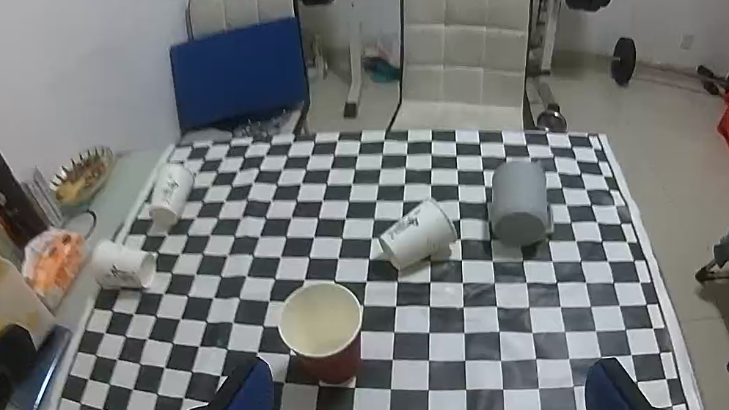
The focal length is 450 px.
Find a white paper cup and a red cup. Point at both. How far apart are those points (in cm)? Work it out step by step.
White paper cup: at (425, 230), depth ≈ 62.1 cm
Red cup: at (323, 313), depth ≈ 48.3 cm
Offset across the image ≈ 14.5 cm
Depth offset = 62.1 − 48.3 = 13.8 cm
Straight-line distance = √(offset across the image² + depth offset²) = √(14.5² + 13.8²) = 20.0 cm
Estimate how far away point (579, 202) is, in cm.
74.8
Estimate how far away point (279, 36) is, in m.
1.34
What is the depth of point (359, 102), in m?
2.28
